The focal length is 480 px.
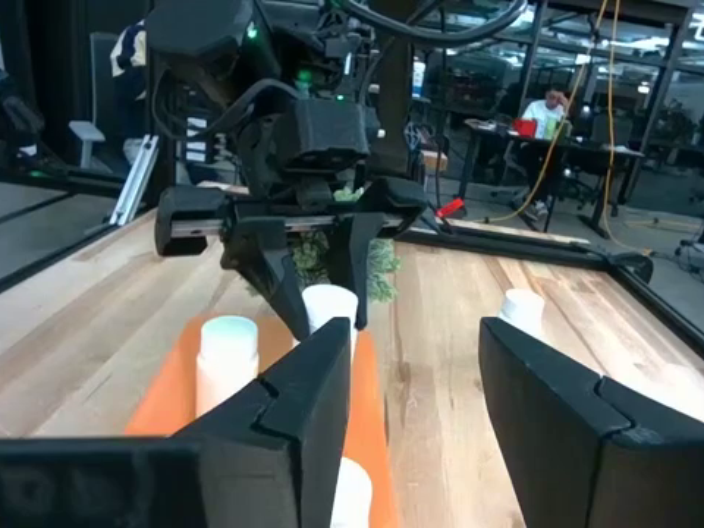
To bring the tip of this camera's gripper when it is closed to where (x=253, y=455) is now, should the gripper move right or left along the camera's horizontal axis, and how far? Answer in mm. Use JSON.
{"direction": "left", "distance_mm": 26}

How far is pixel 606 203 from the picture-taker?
4.237 metres

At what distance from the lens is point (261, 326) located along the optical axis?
1.524ft

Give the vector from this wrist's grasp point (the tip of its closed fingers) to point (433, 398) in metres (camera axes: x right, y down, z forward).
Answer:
(0.051, 0.093, 0.286)

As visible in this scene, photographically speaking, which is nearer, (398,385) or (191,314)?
(398,385)

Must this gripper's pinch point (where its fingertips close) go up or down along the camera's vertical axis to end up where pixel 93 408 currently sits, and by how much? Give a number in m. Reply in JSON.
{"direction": "down", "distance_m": 0.081}

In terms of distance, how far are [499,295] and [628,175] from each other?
4.322 meters

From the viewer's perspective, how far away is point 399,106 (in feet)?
2.084

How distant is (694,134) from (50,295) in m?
5.044

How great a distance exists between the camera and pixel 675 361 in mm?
502

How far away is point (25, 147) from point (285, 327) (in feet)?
1.994

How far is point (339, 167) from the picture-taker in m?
0.319

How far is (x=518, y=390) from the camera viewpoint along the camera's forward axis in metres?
0.084

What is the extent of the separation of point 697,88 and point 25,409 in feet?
16.850

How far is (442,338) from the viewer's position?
489 mm

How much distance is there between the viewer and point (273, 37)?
1.043 feet

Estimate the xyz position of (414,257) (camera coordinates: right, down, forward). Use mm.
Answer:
(93, -10, 704)

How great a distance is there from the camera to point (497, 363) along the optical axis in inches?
3.67

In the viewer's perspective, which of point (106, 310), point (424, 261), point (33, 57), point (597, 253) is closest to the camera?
point (106, 310)

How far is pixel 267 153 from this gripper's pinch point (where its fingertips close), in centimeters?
23.6

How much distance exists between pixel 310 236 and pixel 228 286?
0.197 meters

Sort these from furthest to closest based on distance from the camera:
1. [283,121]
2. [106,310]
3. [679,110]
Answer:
[679,110]
[106,310]
[283,121]

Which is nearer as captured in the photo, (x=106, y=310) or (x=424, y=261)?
(x=106, y=310)

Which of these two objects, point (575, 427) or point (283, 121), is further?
point (283, 121)

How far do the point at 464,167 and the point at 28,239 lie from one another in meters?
3.141

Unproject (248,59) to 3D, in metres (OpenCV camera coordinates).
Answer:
(-0.063, -0.125, 0.295)

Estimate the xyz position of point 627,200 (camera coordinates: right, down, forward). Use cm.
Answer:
(256.3, -59.4, 428.5)
